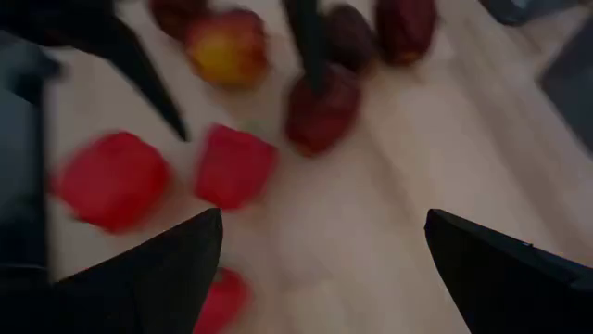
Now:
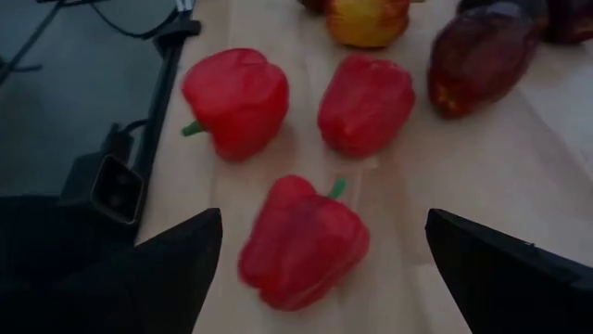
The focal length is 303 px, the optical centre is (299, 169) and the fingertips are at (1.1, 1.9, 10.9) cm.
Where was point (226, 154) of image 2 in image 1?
[119, 229]
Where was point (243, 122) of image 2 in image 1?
[127, 208]
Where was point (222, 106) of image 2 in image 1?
[104, 204]
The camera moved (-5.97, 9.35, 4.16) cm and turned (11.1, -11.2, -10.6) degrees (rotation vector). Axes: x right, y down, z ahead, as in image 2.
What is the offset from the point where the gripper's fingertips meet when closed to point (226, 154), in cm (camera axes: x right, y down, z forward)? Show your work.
In image 1: (119, 229)
Lens distortion: small
With the camera's turn undone = (119, 229) rotated by (-11.1, 11.2, 10.6) degrees = (173, 256)
Parallax in y = 256 - 154 = 102 px
Pixels from centre = 256 - 169 = 87 px
Depth = (focal length * move down - pixels from centre * move ahead) / parallax = (303 * 9.35 - 87 * 4.16) / 102 = (2833.05 - 361.92) / 102 = 2471.13 / 102 = 24.2 cm
Right of the camera = (x - centre x) * depth / focal length = (226 - 299) * 24.2 / 303 = -5.8 cm
Down from the camera = (y - centre y) * depth / focal length = (154 - 169) * 24.2 / 303 = -1.2 cm
Offset = (right, down, depth) - fingertips = (-5.8, -1.2, 24.2) - (1.1, 1.9, 10.9) = (-6.9, -3.1, 13.3) cm
Would closing now pinch that exact spot? no
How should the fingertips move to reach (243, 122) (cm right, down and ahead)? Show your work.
In image 1: (127, 208)
Lens distortion: small
With the camera's turn undone = (127, 208) rotated by (-11.1, 11.2, 10.6) degrees = (185, 238)
Parallax in y = 238 - 122 = 116 px
Pixels from centre = 238 - 169 = 69 px
Depth = (focal length * move down - pixels from centre * move ahead) / parallax = (303 * 9.35 - 69 * 4.16) / 116 = (2833.05 - 287.04) / 116 = 2546.01 / 116 = 21.9 cm
Right of the camera = (x - centre x) * depth / focal length = (243 - 299) * 21.9 / 303 = -4.0 cm
Down from the camera = (y - centre y) * depth / focal length = (122 - 169) * 21.9 / 303 = -3.4 cm
Offset = (right, down, depth) - fingertips = (-4.0, -3.4, 21.9) - (1.1, 1.9, 10.9) = (-5.1, -5.3, 11.0) cm
Would closing now pinch that exact spot? no
